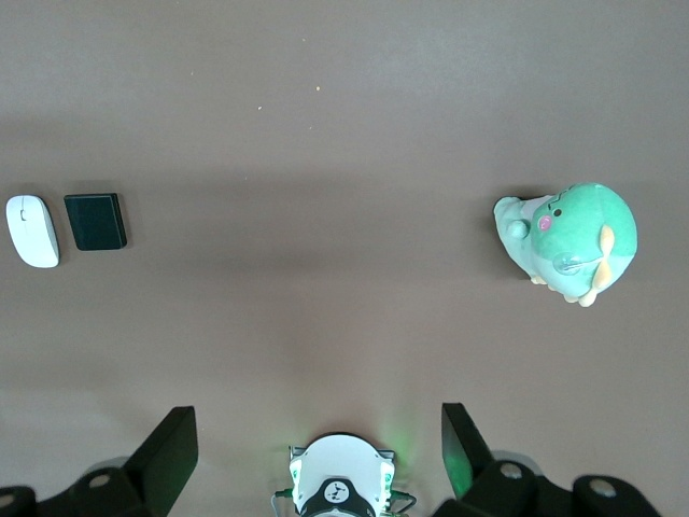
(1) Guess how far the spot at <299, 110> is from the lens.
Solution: 556 millimetres.
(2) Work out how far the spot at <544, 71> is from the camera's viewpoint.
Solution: 526 millimetres.
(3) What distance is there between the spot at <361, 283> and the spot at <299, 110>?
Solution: 264 millimetres.
